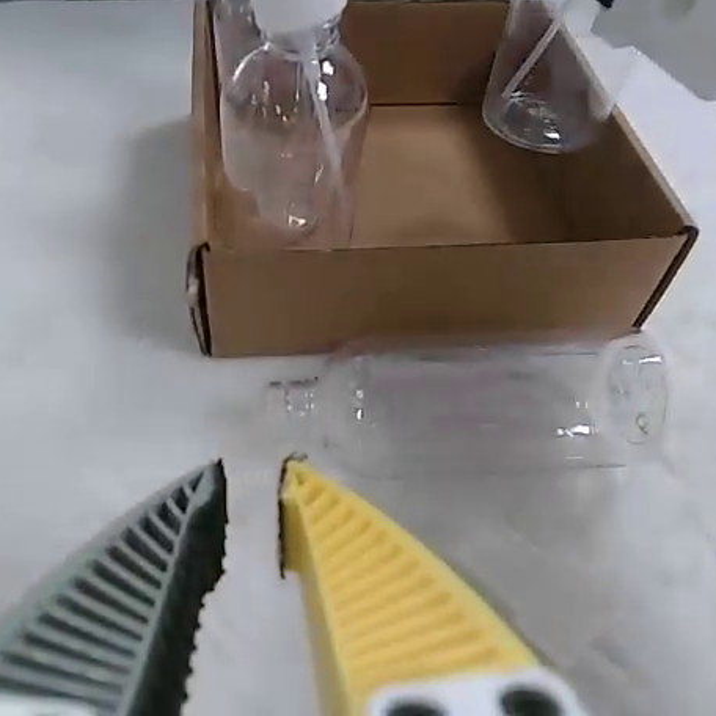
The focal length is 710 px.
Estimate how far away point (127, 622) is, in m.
0.088
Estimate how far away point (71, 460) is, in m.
0.209
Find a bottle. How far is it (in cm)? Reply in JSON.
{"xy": [416, 409], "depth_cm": 22.1}
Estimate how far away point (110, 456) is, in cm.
21.0
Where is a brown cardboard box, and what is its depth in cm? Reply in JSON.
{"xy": [566, 269], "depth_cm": 21.6}
